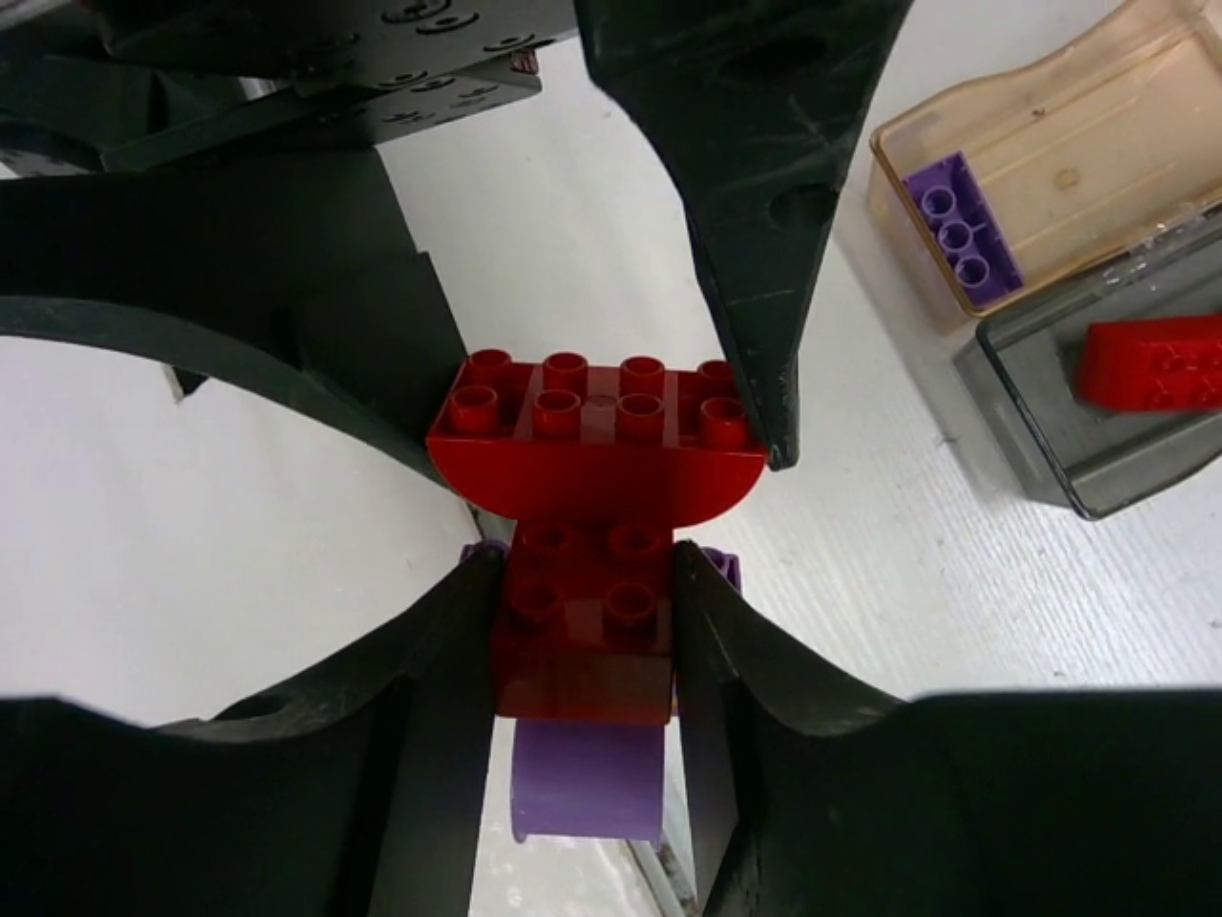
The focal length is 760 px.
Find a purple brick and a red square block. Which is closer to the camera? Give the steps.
Purple brick: at (583, 778), depth ≈ 15.3 cm
Red square block: at (583, 616), depth ≈ 13.0 cm
Compare the depths: 13.0 < 15.3
Closer to the camera: red square block
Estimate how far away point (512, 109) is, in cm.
37.5
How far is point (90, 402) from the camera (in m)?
0.43
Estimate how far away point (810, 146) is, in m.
0.08
